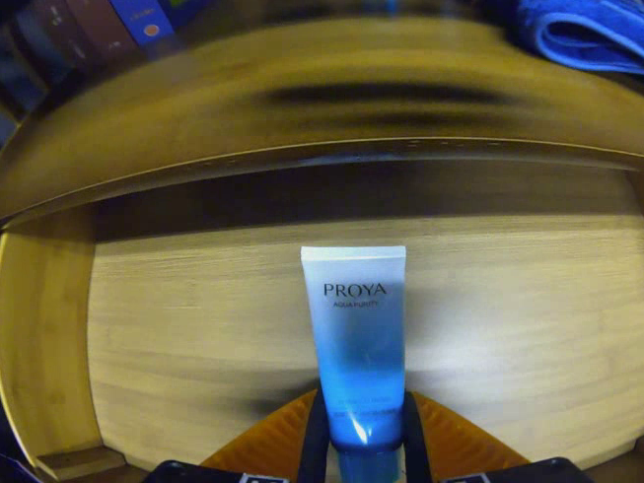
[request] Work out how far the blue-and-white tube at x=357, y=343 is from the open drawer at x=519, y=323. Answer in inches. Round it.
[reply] 5 in
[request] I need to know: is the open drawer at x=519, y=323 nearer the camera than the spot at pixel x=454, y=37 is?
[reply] No
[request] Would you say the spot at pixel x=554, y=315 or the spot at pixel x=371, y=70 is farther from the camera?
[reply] The spot at pixel x=554, y=315
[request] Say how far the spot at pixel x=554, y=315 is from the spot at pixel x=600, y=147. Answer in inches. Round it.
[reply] 5 in
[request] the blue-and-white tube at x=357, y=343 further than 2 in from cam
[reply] Yes
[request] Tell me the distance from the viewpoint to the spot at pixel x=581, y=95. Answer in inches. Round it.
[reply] 4 in
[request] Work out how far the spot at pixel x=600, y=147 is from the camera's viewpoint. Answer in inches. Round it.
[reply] 3 in
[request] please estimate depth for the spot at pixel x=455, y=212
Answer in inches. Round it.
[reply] 8 in
